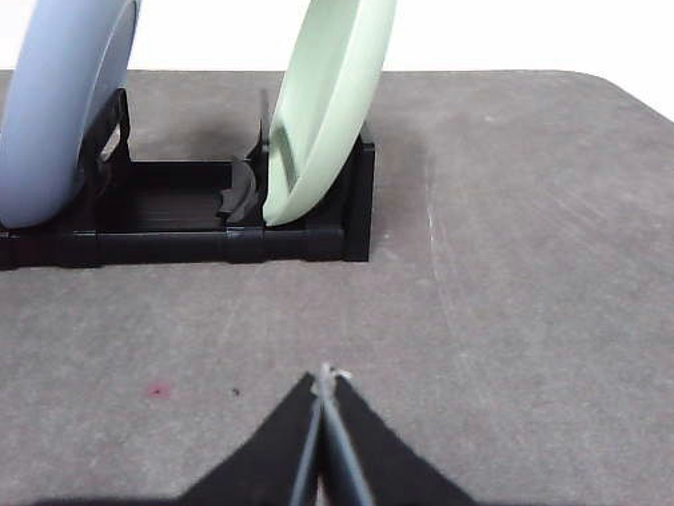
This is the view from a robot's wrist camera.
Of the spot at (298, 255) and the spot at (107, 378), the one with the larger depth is the spot at (298, 255).
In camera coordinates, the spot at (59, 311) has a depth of 0.328 m.
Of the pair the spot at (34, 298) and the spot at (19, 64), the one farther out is the spot at (34, 298).
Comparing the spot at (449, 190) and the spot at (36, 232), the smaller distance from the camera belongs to the spot at (36, 232).
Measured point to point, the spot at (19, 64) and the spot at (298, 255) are 0.182 m apart.
